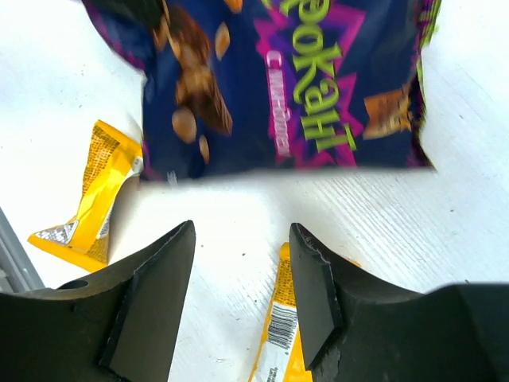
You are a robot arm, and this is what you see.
Input: how much to nudge the hand left or right for the packet @ (x=80, y=242)
Report lengths in cm.
Output: 13.5 cm left
Input: Given the gripper's current pointing direction, how far ahead of the fingertips is the packet @ (x=80, y=242)? Report lengths in cm.
Output: 4.6 cm
